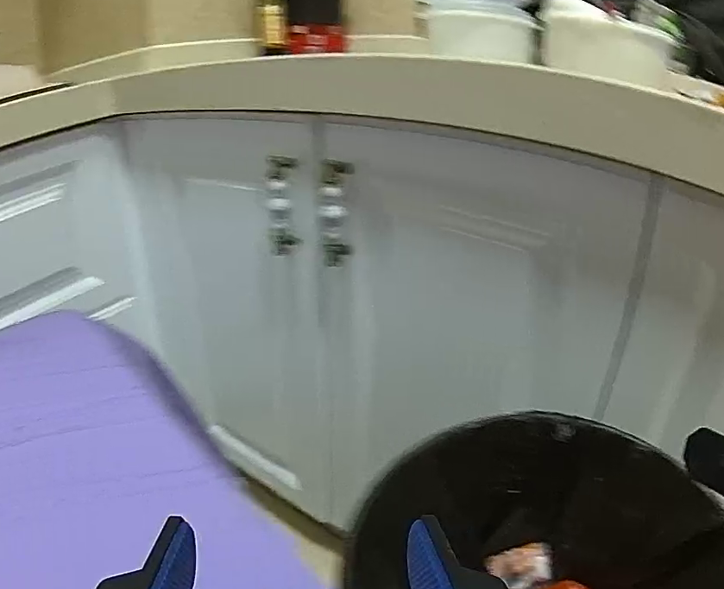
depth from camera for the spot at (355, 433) Maybe 69.9 cm.
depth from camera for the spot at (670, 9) Maybe 70.2 cm.
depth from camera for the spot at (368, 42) Maybe 107.2 cm.
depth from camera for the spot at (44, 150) Maybe 66.7 cm.
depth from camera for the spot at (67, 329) Maybe 35.2 cm.
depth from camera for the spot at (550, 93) Maybe 37.2 cm.
